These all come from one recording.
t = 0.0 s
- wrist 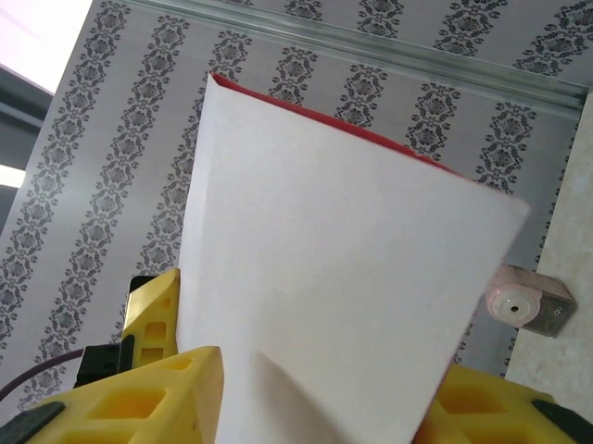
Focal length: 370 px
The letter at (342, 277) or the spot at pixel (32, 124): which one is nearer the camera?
letter at (342, 277)
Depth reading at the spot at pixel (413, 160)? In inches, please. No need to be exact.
2
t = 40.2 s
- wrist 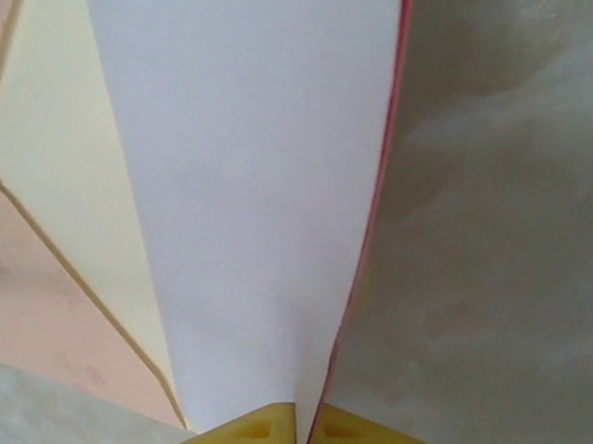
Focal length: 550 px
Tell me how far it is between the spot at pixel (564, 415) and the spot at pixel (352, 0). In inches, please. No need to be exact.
3
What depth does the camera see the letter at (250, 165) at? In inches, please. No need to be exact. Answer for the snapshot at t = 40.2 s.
4
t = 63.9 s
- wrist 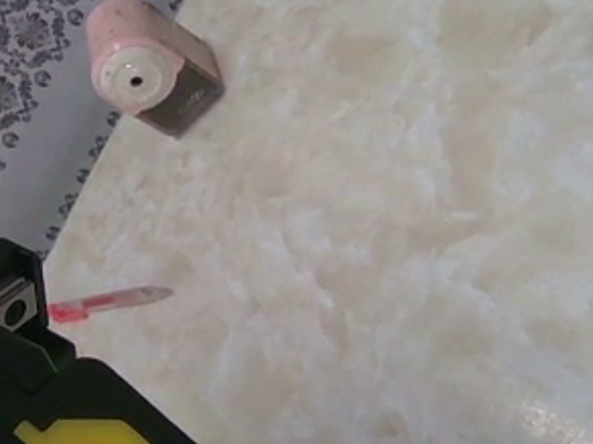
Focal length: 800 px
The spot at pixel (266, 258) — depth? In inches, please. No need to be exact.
19
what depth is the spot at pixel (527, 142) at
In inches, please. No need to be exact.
15
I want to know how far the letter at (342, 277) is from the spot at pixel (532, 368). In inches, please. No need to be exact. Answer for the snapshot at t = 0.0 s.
20
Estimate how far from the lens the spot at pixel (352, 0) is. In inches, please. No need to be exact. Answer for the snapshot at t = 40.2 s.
3
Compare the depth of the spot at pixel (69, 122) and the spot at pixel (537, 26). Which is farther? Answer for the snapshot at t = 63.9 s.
spot at pixel (69, 122)
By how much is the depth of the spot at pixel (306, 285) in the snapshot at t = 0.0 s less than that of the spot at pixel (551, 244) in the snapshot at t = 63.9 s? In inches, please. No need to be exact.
11
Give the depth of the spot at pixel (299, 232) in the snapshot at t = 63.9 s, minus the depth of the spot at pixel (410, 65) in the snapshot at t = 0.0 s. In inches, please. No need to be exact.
-7
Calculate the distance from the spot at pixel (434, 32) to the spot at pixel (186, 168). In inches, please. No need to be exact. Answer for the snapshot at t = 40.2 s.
2
